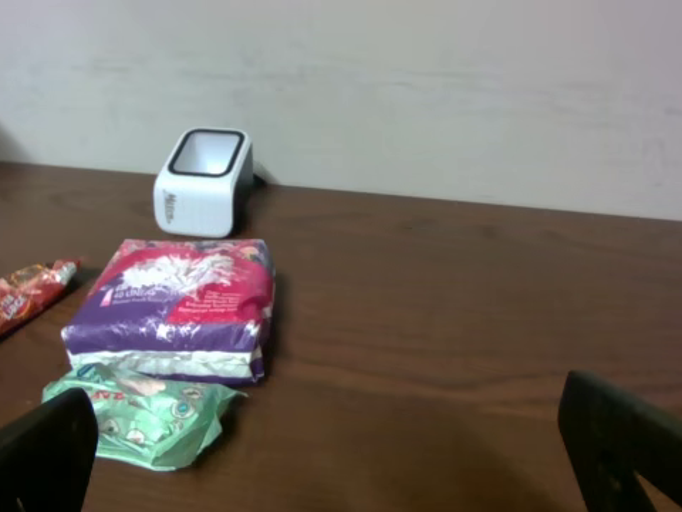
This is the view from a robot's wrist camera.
Do you think the spot at (444, 201) or the spot at (147, 464) is closer to the camera? Answer in a sentence.
The closer one is the spot at (147, 464).
Do you think the spot at (365, 337) or the spot at (121, 285) is closer to the camera? Answer in a sentence.
The closer one is the spot at (121, 285).
Do you think the spot at (147, 141) or the spot at (404, 364) is closer to the camera? Answer in a sentence.
The closer one is the spot at (404, 364).
What is the distance between the camera and the spot at (544, 171)? Tell me briefly.
0.582 m.
Please estimate how far the spot at (147, 464) lies from the spot at (147, 141). Tell me briefly.
roughly 0.500 m
